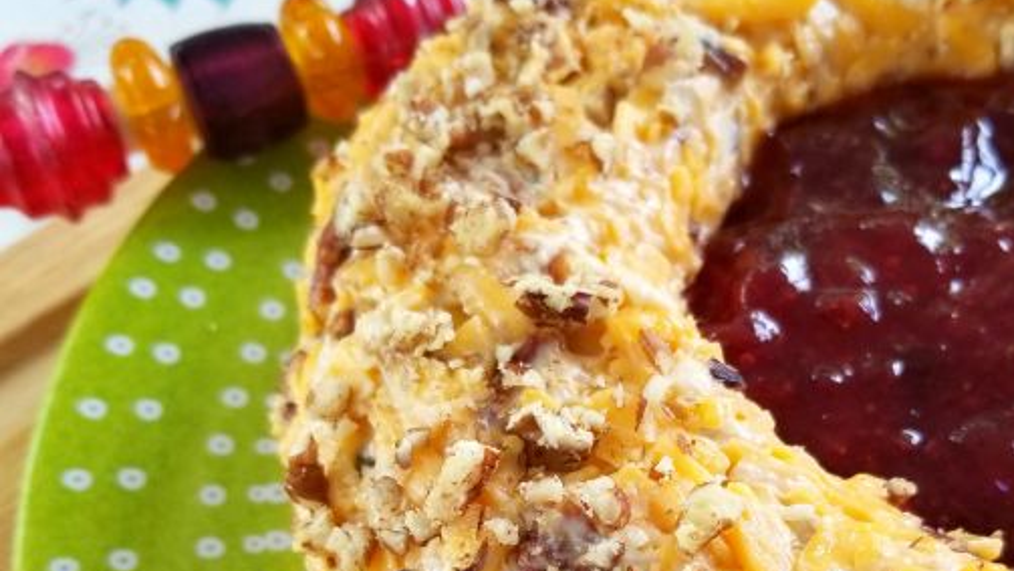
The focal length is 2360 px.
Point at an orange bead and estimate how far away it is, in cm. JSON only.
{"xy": [152, 105], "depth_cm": 25.0}
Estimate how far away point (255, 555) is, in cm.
22.8
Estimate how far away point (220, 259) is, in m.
0.247
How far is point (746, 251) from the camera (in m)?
0.214
